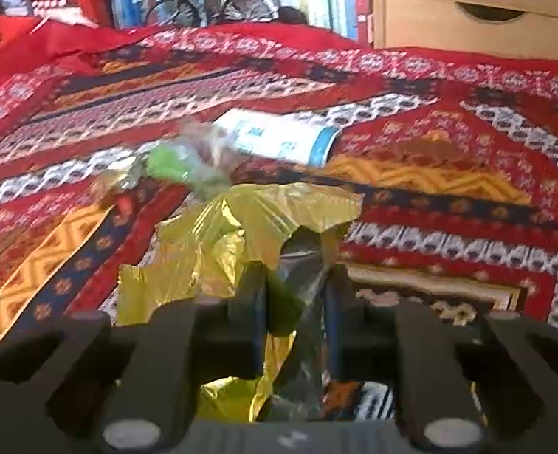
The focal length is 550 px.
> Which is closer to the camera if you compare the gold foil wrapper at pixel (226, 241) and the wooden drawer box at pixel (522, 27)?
gold foil wrapper
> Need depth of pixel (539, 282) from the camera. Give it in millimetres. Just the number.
362
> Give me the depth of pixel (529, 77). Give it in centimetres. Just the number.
53.0
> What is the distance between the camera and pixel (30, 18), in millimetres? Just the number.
728
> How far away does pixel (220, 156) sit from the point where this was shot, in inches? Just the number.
19.1
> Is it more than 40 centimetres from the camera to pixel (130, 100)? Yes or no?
yes
